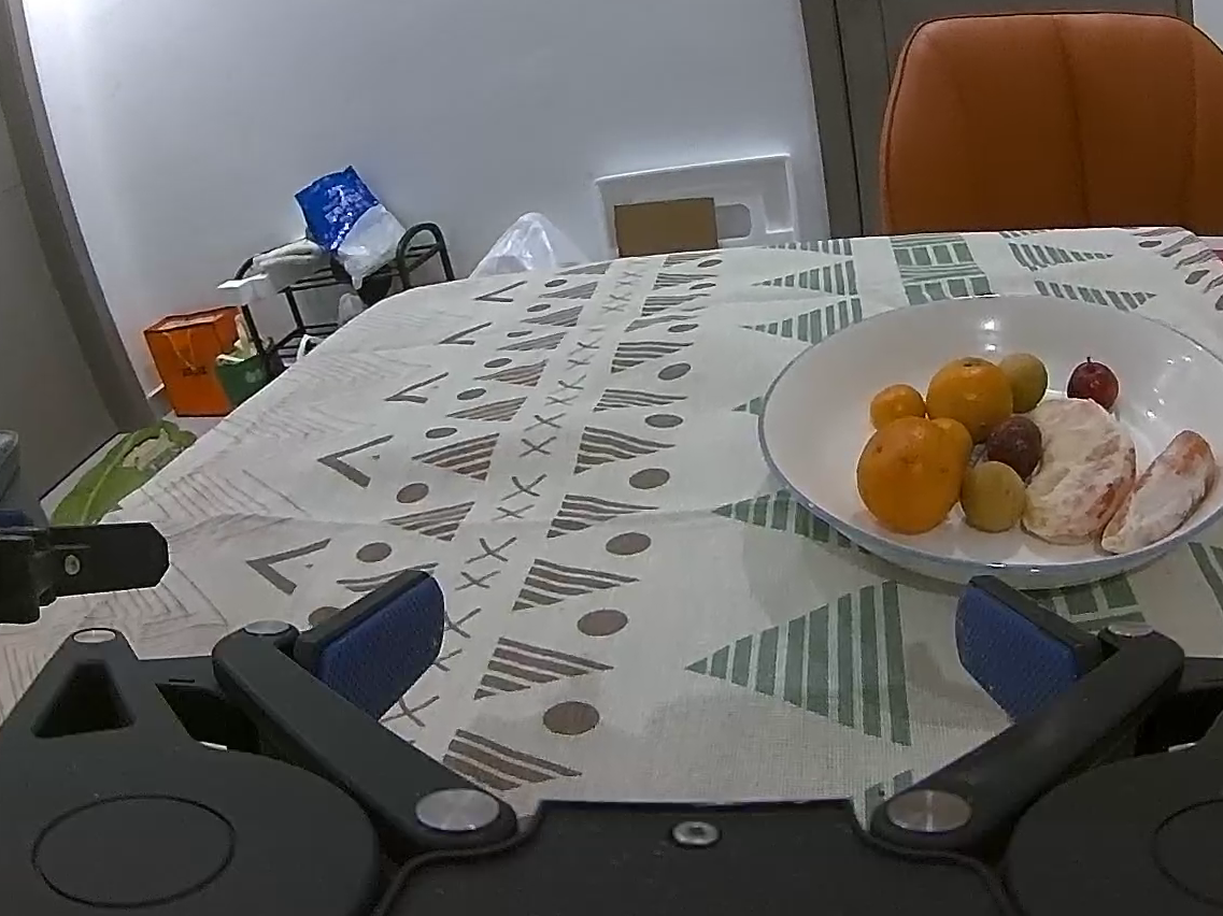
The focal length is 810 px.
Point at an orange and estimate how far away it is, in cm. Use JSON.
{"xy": [908, 466], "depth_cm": 28.5}
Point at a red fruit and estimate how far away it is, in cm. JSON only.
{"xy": [1093, 383], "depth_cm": 33.4}
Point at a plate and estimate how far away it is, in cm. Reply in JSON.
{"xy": [1177, 383], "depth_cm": 31.3}
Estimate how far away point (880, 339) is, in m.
0.385
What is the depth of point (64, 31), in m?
1.874
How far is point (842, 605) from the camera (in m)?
0.276
